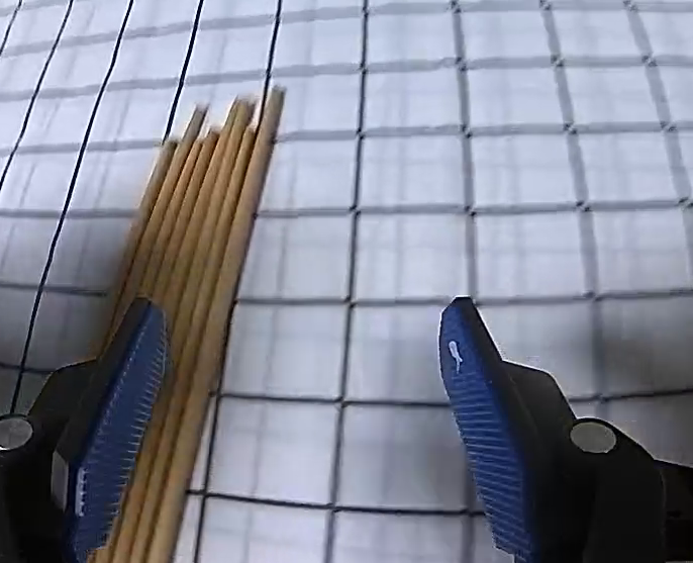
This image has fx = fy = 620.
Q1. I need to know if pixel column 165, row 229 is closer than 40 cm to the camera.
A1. yep

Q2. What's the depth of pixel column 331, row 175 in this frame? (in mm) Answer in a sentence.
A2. The camera sees pixel column 331, row 175 at a depth of 261 mm.

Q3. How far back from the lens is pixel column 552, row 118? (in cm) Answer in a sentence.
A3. The camera is separated from pixel column 552, row 118 by 25.6 cm.

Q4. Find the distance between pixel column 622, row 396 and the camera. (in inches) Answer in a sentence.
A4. The depth of pixel column 622, row 396 is 8.1 in.

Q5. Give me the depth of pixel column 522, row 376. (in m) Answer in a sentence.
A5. Measured from the camera, pixel column 522, row 376 is 0.096 m away.

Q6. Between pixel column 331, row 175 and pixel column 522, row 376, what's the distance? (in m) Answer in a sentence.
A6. Going straight from pixel column 331, row 175 to pixel column 522, row 376 covers 0.178 m.

